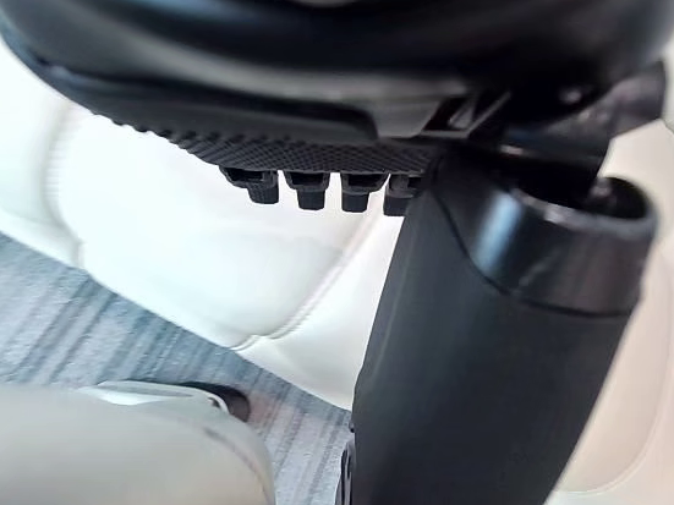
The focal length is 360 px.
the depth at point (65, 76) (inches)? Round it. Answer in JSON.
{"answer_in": 2}
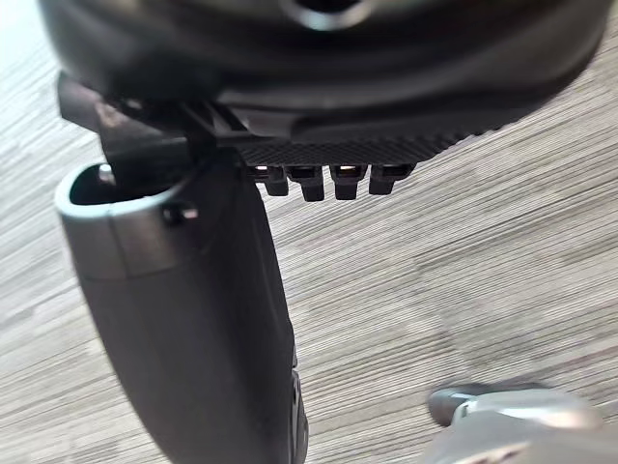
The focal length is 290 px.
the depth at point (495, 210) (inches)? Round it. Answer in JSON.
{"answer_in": 21}
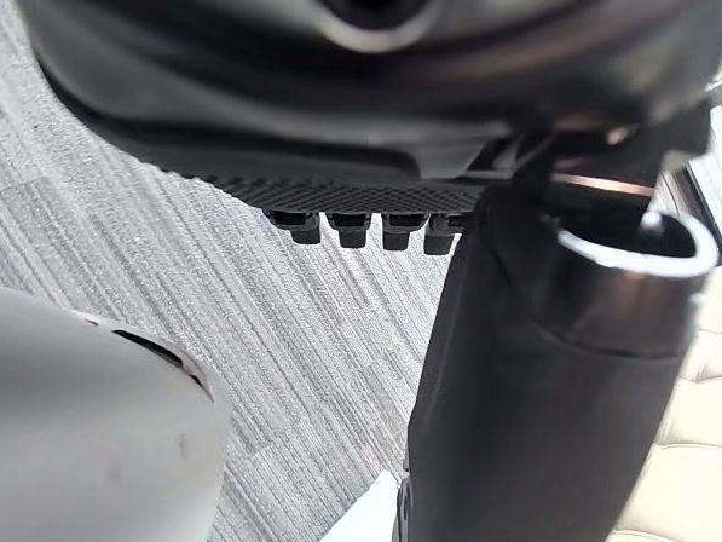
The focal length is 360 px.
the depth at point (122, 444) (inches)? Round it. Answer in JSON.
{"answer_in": 5}
